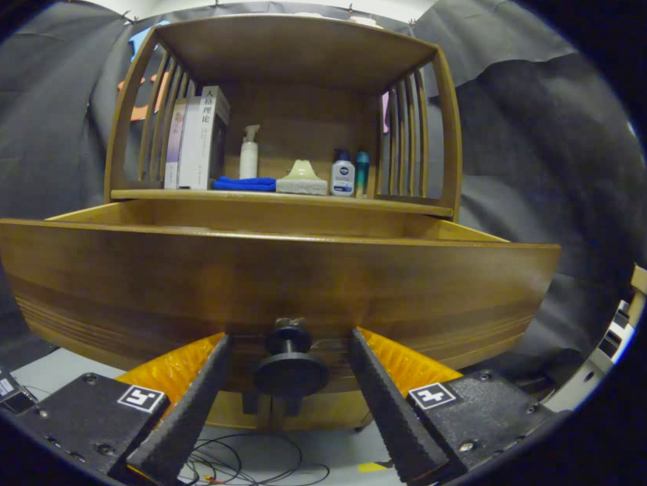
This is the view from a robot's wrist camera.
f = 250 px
<question>Estimate how far from the lens the spot at (195, 295) is. Answer in centimeters. Number only.</question>
<answer>12.8</answer>
<question>Give the pixel coordinates of a pump bottle.</question>
<answer>(250, 153)</answer>
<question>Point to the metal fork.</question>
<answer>no metal fork visible</answer>
<question>depth of the wooden drawer seen at (274, 279)
Answer in centimeters. Number only.</question>
<answer>13.3</answer>
